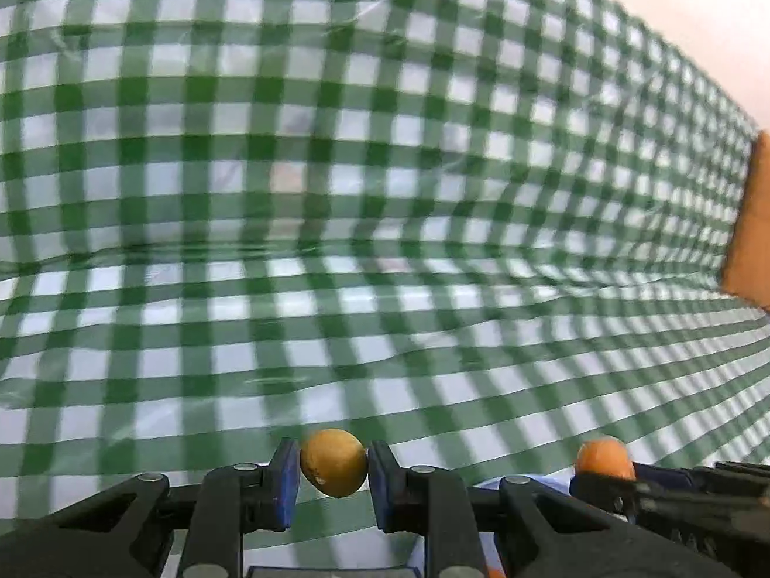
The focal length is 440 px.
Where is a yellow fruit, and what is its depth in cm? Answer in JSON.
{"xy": [333, 453], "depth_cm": 14.5}
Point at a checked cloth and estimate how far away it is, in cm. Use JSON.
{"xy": [430, 205], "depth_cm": 47.2}
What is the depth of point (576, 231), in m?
0.558
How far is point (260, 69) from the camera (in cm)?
33.2
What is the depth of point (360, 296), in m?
0.425
